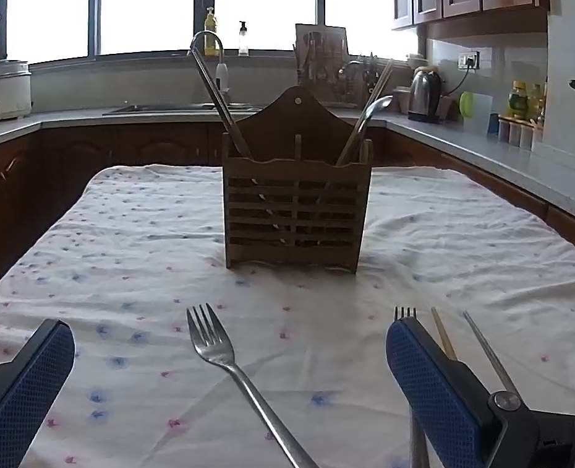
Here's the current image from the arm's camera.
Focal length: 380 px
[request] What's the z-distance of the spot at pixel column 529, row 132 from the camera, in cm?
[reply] 103.2 centimetres
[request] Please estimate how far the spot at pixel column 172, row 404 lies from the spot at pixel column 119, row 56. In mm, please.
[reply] 2016 millimetres
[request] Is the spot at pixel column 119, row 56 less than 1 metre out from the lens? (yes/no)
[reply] no
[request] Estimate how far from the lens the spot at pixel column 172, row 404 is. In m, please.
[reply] 0.215 metres
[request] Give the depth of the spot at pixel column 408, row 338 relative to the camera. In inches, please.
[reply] 3.8 inches
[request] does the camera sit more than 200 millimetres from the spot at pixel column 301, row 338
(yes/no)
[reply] yes
